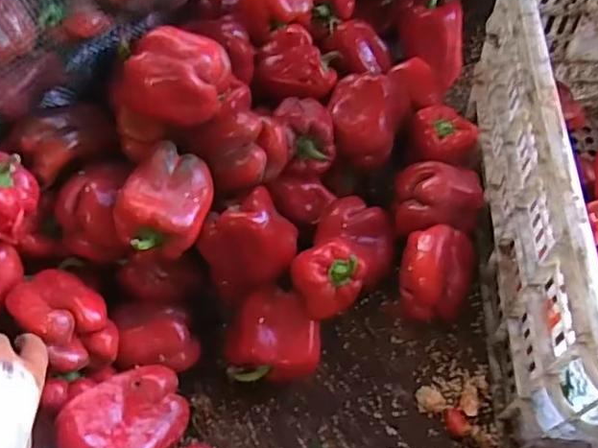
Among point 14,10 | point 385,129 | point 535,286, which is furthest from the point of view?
point 385,129

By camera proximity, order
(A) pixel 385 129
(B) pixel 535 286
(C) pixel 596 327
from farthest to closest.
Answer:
(A) pixel 385 129 → (B) pixel 535 286 → (C) pixel 596 327

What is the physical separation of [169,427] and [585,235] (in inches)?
16.26

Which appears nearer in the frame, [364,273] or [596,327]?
[596,327]

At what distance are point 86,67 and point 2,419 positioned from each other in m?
0.471

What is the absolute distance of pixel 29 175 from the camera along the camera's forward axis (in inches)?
23.92

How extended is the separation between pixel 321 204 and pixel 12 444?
1.302 feet

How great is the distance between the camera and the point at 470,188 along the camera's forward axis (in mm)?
672

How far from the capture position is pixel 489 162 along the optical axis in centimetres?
65.8

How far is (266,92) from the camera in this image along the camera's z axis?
2.433ft

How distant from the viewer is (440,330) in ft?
2.128

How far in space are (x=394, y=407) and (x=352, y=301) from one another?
122 mm

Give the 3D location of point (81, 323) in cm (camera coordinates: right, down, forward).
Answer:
(-21.6, 9.9, 57.5)

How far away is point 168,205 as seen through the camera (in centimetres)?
57.6

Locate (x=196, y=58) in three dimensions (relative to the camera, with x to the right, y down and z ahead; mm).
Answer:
(-103, -166, 581)

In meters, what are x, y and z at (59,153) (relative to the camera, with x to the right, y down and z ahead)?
(-0.260, -0.077, 0.630)

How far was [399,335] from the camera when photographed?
2.149ft

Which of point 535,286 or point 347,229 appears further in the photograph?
point 347,229

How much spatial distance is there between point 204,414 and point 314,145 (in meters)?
0.324

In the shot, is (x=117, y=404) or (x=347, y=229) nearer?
(x=117, y=404)

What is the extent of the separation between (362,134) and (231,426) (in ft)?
1.186

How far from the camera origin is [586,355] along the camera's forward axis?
40.8 centimetres

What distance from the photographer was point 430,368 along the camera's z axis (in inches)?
25.12
